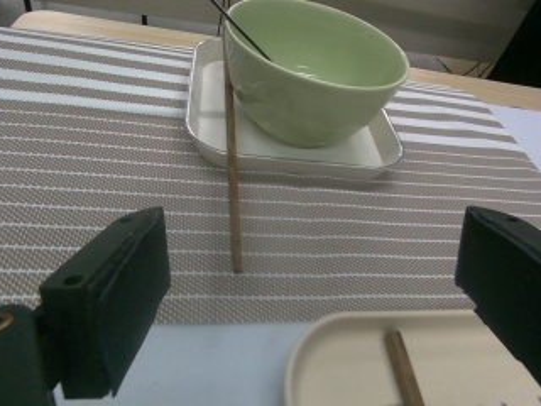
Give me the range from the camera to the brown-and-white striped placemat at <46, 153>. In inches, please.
8.5 inches
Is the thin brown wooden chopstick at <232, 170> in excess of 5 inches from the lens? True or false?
True
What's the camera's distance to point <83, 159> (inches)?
8.6 inches
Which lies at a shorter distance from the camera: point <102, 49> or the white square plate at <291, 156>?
The white square plate at <291, 156>
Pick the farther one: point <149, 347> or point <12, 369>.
Point <149, 347>
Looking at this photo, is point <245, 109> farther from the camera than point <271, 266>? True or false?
True
